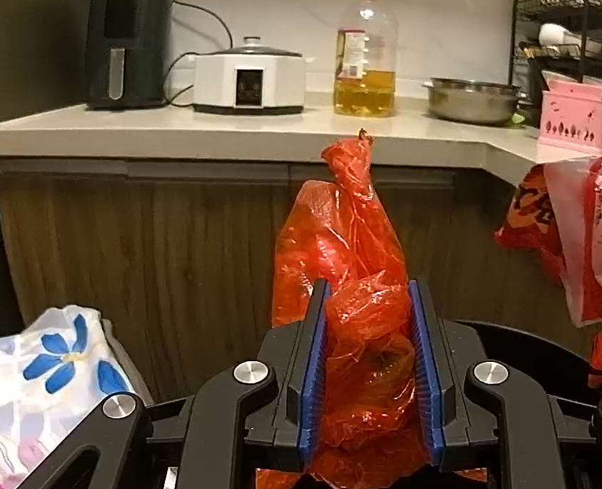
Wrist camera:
> How far from the camera would you say the crumpled orange plastic bag located at (353,258) is? [centimetres]
Write "missing" for anything that's not in the picture.
approximately 13.0 cm
> Find the real distance, not the image one, between the point at (355,258) and the point at (343,308). [centimetres]
approximately 2.2 cm
> Find an oil bottle and give the pixel. Write "missing" for anything that's not in the picture.
(365,51)
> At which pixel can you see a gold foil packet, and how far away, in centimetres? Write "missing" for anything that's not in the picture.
missing
> Estimate how far from the lens the cooker located at (248,84) is. [centimetres]
Write "missing" for anything that's not in the picture.
approximately 88.4 cm
> Point to the air fryer. Write "missing" for anything that's not in the picture.
(127,48)
